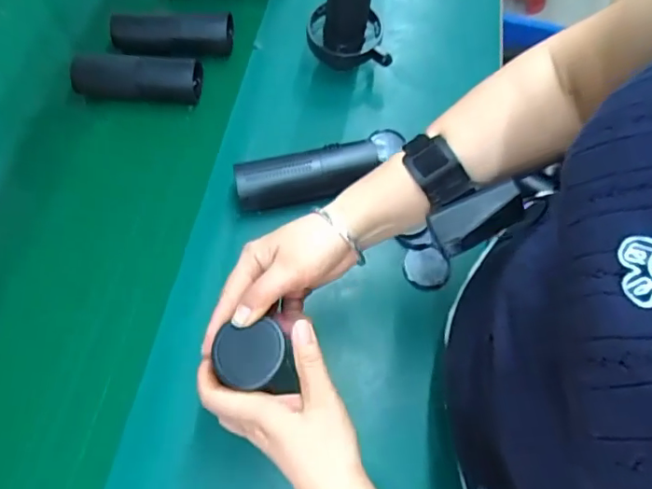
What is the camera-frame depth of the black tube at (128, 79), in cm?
67.7
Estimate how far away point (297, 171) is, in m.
0.57
